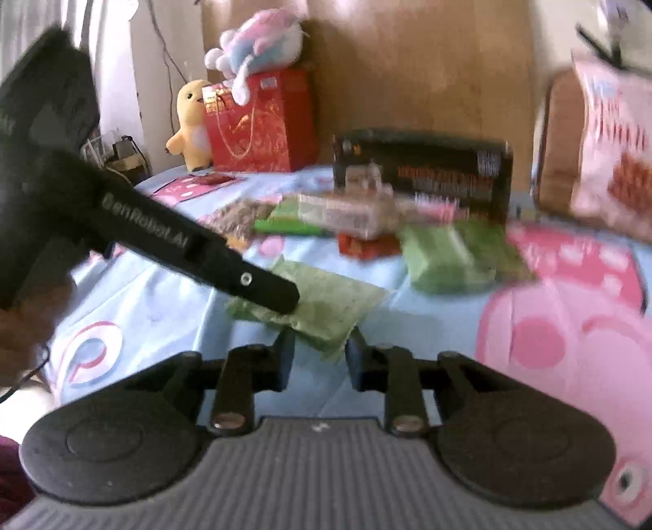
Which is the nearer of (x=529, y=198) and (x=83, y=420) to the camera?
(x=83, y=420)

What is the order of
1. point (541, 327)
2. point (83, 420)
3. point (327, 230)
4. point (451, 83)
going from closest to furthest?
point (83, 420) < point (541, 327) < point (327, 230) < point (451, 83)

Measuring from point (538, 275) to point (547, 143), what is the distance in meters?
0.309

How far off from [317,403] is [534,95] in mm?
507

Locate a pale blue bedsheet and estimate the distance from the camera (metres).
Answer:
(171, 302), 0.224 metres

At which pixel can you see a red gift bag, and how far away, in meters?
(261, 126), 0.509 meters

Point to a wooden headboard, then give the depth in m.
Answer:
(408, 69), 0.421 m

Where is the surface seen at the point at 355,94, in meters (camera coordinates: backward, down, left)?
(-0.498, -0.314, -0.066)

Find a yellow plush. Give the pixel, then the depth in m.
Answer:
(191, 122), 0.585 m

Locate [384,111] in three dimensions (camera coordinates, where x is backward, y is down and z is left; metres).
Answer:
(-0.490, -0.273, -0.115)

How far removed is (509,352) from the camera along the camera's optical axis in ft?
0.482

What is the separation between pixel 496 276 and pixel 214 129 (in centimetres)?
58.0

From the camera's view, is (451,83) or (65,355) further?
(451,83)

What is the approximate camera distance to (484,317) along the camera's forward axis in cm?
17.4

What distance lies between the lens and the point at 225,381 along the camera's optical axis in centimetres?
7.4

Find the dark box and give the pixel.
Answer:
(424, 171)

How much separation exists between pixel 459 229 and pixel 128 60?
0.933 metres

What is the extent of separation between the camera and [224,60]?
1.537ft

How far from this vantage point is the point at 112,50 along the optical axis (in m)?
0.606

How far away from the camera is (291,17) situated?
41.9 cm

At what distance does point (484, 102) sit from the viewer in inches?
15.17

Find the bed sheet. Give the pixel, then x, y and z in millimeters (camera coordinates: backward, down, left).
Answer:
(427,318), at (-182, 34, -68)

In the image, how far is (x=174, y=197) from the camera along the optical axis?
47.7 cm
